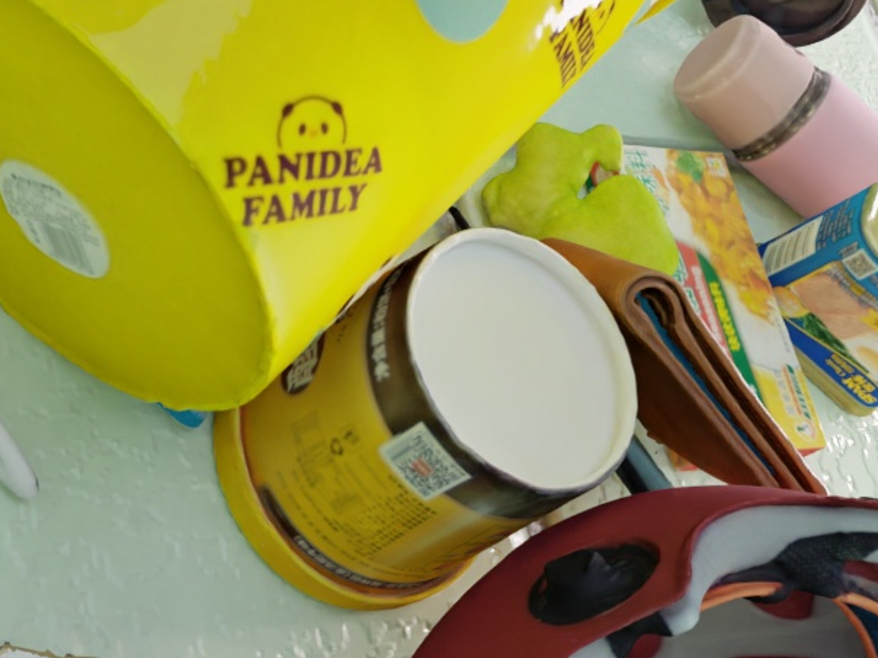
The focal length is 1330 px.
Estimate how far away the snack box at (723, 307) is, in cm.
63.6
